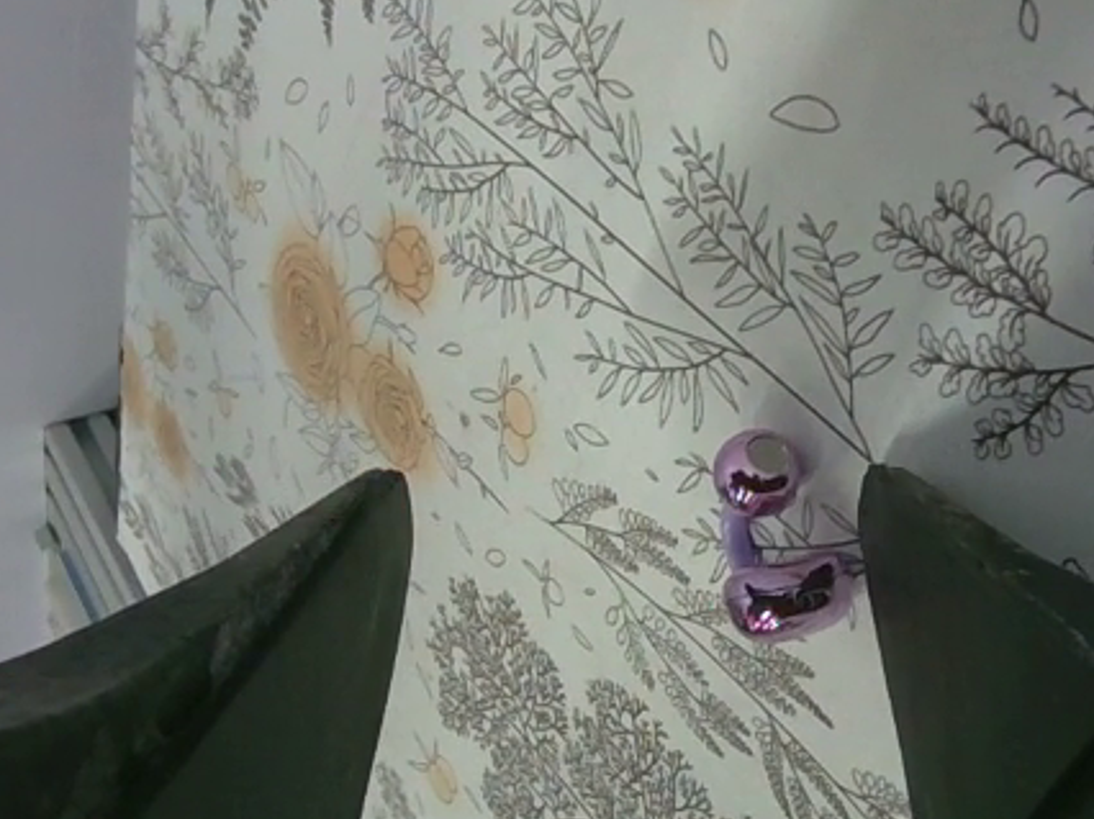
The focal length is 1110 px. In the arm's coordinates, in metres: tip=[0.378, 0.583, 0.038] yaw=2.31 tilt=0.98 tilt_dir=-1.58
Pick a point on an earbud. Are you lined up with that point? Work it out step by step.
Earbud: pixel (787, 602)
Going straight down, the gripper lands at: (728, 460)
Offset right in the image ~ 0.012 m
Offset up in the image ~ -0.018 m
Image right, in the arm's axes = (cos(yaw), sin(yaw)) = (cos(2.31), sin(2.31)) = (-0.674, 0.739)
Image up, in the arm's axes = (-sin(yaw), cos(yaw)) = (-0.739, -0.674)
Move = offset right * image right + offset up * image up = 0.012 * (-0.674, 0.739) + (-0.018) * (-0.739, -0.674) = (0.005, 0.021) m
Goal = tip + move = (0.378, 0.583) + (0.005, 0.021) = (0.383, 0.604) m
Distance to move = sqrt(0.005**2 + 0.021**2) = 0.022 m
Lined up (within 0.02 m)? 0.022 >= 0.02, so no
